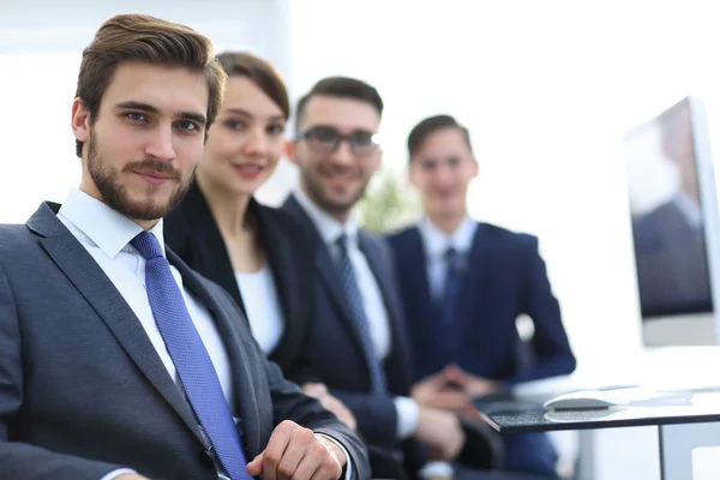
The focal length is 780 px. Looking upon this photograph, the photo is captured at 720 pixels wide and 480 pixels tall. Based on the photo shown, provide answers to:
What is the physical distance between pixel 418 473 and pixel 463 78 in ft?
15.3

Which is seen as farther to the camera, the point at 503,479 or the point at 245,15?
the point at 245,15

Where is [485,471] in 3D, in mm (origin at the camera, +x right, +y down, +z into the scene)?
(457, 841, 2855)

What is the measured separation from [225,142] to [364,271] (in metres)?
0.81

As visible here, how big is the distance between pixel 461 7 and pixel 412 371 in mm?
3586

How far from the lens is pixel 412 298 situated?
334cm

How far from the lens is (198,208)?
90.0 inches

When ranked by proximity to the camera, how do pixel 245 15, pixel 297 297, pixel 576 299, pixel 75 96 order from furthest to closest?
pixel 576 299 → pixel 245 15 → pixel 297 297 → pixel 75 96

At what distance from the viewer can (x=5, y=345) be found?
50.0 inches

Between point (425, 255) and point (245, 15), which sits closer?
point (425, 255)

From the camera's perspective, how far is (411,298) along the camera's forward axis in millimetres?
3338

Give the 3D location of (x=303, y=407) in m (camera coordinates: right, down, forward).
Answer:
(-0.13, 0.39, 1.80)

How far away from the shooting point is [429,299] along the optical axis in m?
3.30

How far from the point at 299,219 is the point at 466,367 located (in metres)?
0.99

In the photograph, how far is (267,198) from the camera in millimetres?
4301

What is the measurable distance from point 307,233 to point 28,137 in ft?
6.47

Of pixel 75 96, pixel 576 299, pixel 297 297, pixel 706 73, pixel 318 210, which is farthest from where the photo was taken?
pixel 576 299

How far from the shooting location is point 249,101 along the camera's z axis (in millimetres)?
2398

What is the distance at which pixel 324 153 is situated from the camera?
2971 mm

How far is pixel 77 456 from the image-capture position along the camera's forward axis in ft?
4.24

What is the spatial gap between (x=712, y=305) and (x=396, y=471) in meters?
1.07

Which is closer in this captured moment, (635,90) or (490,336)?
(490,336)

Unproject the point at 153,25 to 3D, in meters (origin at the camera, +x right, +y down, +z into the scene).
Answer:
(-0.42, -0.43, 1.57)
